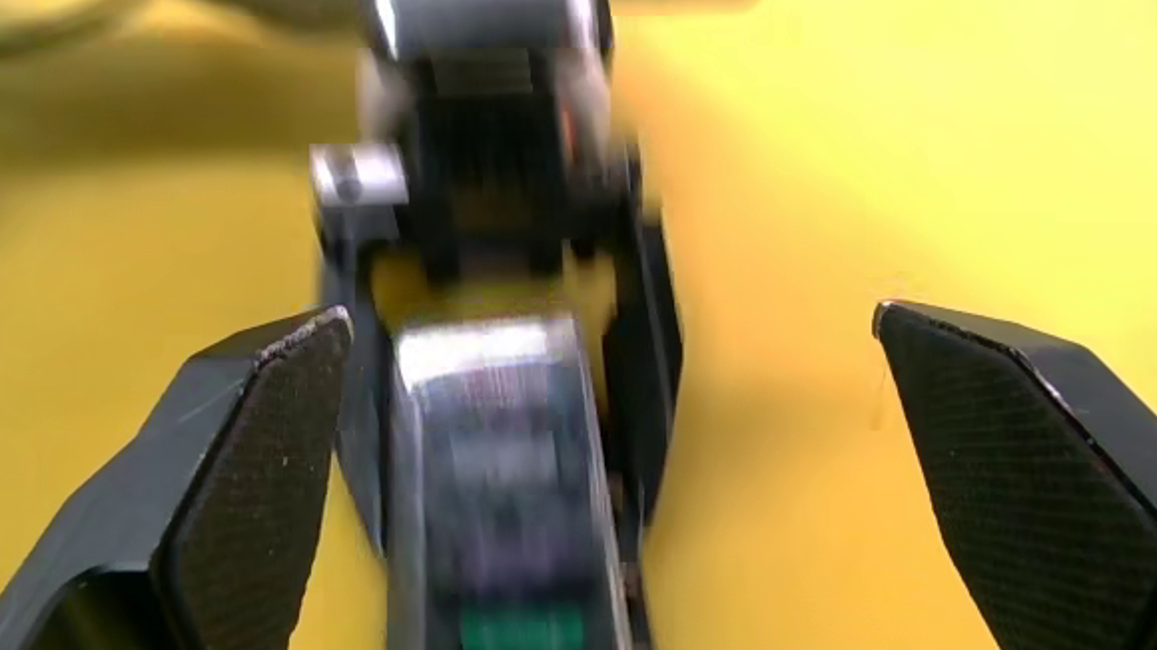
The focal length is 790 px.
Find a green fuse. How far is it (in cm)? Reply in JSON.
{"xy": [513, 639], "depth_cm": 12.5}
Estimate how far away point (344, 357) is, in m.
0.10
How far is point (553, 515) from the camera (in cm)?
13.4
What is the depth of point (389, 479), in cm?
15.1
